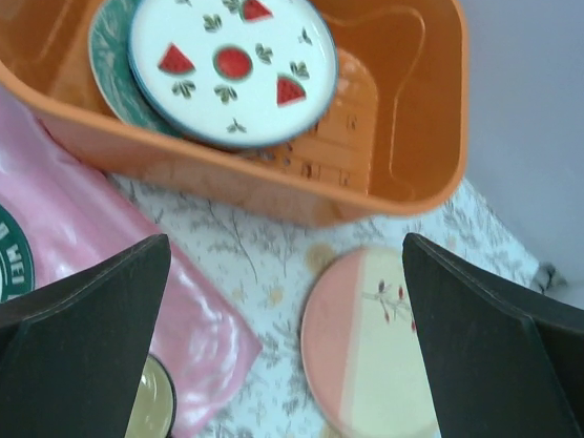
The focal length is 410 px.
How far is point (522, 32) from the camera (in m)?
0.42
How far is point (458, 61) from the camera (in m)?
0.39
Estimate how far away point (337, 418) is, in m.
0.42
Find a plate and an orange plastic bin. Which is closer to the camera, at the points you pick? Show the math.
Plate: pixel (231, 51), depth: about 41.5 cm
Orange plastic bin: pixel (386, 153), depth: about 47.3 cm
Comparison: 41.5 < 47.3
Closer: plate
